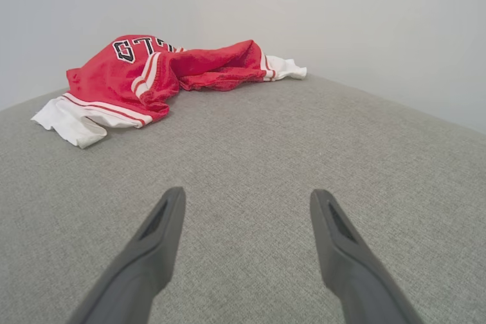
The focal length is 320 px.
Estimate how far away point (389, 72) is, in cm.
57.5
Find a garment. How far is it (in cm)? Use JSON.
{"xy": [105, 103], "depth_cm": 39.4}
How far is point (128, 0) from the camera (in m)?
0.92
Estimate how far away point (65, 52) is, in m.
0.90
